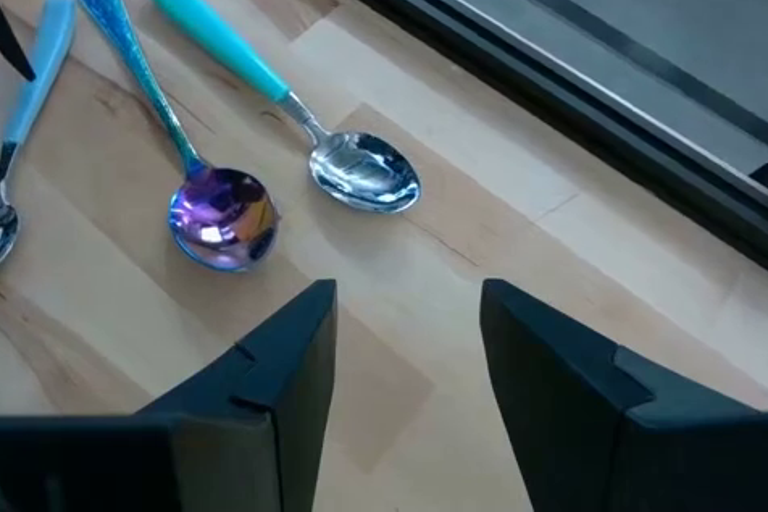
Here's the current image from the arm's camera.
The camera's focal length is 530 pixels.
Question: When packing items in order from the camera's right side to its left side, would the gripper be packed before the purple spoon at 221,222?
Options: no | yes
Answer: yes

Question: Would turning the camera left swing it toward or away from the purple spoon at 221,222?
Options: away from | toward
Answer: toward

